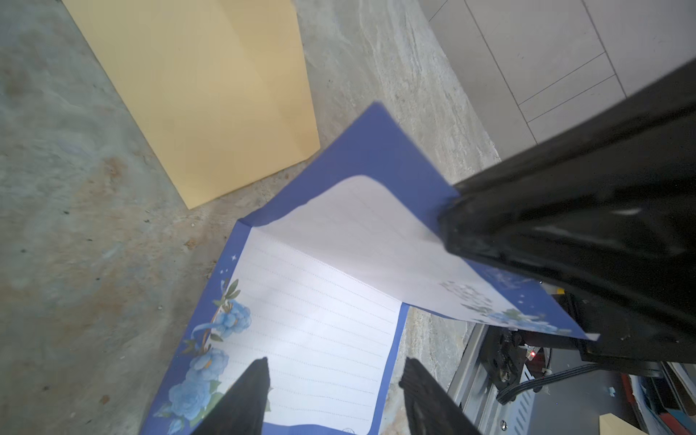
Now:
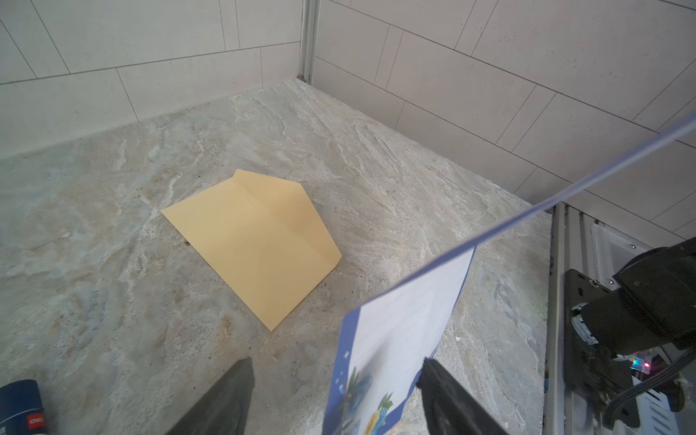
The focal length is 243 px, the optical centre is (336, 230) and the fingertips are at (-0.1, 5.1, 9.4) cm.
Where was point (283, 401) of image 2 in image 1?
[184, 307]
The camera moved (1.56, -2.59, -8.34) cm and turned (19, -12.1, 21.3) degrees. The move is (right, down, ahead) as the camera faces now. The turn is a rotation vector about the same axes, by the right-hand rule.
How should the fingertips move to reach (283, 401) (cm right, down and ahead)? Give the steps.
Same point in image 1: (184, 307)
Lens distortion: small, but non-square pixels can throw off triangulation
Depth ≈ 22.6 cm
Right of the camera ≈ -4.9 cm
Down from the camera ≈ 14.7 cm
Offset = (right, down, depth) - fingertips = (-4.9, 14.7, 22.6) - (-0.1, 5.1, 9.4) = (-4.8, 9.6, 13.2) cm
Would closing now pinch that exact spot? no
